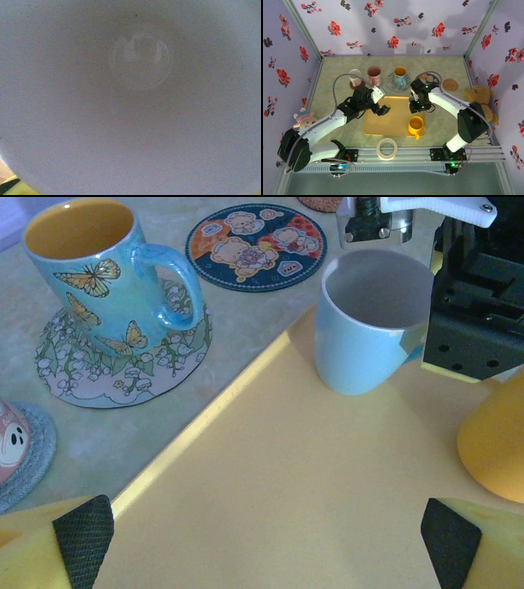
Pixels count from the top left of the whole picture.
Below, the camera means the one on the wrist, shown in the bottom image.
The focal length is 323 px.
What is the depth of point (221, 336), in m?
0.34
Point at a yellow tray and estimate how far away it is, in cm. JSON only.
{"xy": [287, 467], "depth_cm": 26.1}
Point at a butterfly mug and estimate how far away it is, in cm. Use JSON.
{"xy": [98, 270], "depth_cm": 23.2}
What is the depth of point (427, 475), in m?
0.26
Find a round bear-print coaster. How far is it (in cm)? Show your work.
Location: (256, 246)
Endpoints: (185, 247), (326, 247)
Apparent size = 326 - 185 = 141 px
Physical size ~ 18.1 cm
Distance = focal length * physical size / apparent size = 323 * 18.1 / 141 = 41.5 cm
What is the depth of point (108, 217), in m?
0.27
